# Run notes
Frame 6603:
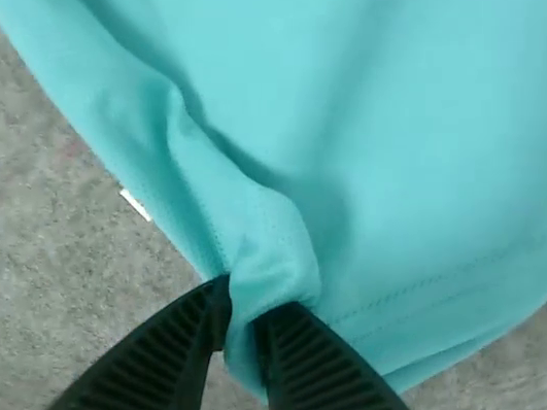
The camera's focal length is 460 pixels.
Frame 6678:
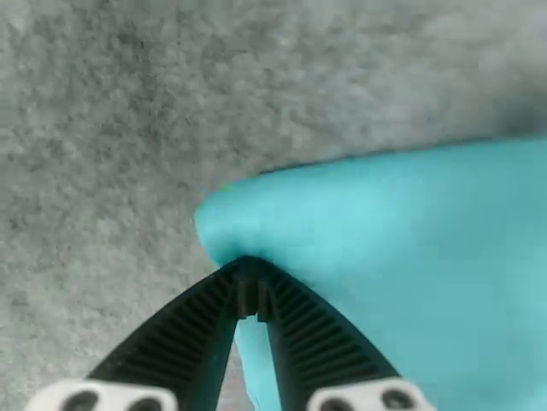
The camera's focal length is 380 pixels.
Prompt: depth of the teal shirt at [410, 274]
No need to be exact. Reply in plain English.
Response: The distance between the lens and the teal shirt at [410, 274] is 128 millimeters.

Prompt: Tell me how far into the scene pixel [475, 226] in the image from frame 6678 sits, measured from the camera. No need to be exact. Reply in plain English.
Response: From the look of it, pixel [475, 226] in the image from frame 6678 is 121 millimeters from the camera.

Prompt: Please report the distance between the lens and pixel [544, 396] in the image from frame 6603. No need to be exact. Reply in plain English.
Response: From where the picture was taken, pixel [544, 396] in the image from frame 6603 is about 199 millimeters away.

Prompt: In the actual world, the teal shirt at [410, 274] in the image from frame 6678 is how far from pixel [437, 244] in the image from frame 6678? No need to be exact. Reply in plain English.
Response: In the real scene, the teal shirt at [410, 274] in the image from frame 6678 and pixel [437, 244] in the image from frame 6678 are separated by 13 millimeters, point to point.

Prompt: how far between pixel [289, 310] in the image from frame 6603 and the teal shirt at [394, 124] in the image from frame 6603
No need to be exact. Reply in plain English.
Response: The distance of pixel [289, 310] in the image from frame 6603 from the teal shirt at [394, 124] in the image from frame 6603 is about 63 millimeters.

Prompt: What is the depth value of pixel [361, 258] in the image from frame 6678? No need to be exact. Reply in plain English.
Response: Measured from the camera, pixel [361, 258] in the image from frame 6678 is 126 millimeters away.

